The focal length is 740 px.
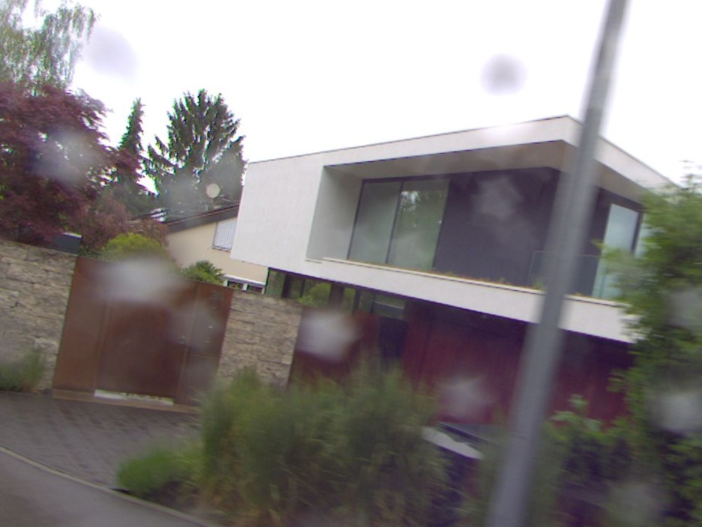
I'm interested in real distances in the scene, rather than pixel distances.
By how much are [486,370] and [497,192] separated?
5342 mm

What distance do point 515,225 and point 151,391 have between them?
772 cm

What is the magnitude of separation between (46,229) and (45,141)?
128 centimetres

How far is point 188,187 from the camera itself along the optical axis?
5848 cm

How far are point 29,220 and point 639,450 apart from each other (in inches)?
414

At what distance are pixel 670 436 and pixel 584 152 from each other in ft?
7.53

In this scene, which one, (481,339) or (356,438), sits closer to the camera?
(356,438)

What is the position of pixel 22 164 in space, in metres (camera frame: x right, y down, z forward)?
(-4.74, -1.34, 12.34)

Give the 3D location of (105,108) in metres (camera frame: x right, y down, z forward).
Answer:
(-3.83, -2.35, 13.29)

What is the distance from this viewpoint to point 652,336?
4.28 m

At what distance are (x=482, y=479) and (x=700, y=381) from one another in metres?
6.61

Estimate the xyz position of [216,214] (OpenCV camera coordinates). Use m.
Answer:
(-6.66, -2.33, 40.68)

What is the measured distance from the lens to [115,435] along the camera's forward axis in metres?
9.28

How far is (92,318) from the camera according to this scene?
12.5 m

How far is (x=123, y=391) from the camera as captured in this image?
41.9 ft

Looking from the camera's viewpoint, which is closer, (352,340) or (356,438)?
(356,438)

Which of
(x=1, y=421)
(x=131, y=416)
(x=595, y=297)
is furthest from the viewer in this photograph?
(x=131, y=416)

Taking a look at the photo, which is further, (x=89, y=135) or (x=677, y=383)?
(x=89, y=135)

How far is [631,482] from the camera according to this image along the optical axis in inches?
195

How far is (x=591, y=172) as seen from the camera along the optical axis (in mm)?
3315

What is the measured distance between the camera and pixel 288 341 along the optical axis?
13829mm

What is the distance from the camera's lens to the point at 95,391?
1252 cm

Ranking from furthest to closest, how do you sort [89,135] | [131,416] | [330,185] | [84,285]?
1. [330,185]
2. [89,135]
3. [84,285]
4. [131,416]
